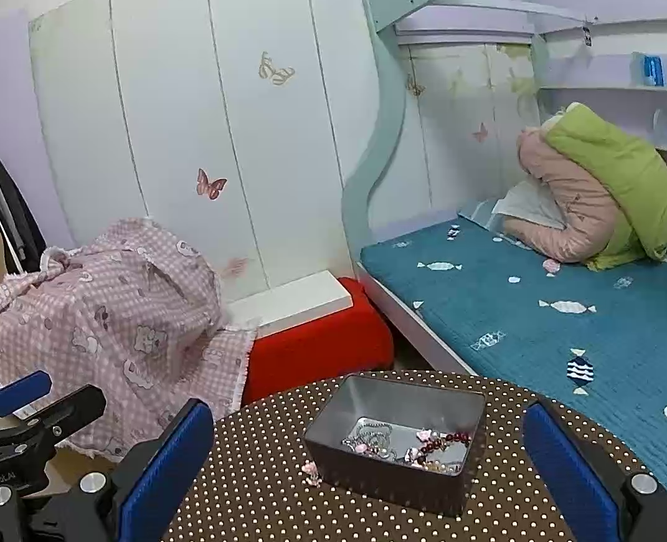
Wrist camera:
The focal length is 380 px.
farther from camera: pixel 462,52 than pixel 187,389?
Yes.

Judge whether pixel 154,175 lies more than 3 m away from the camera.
No.

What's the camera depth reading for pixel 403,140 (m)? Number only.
1.56

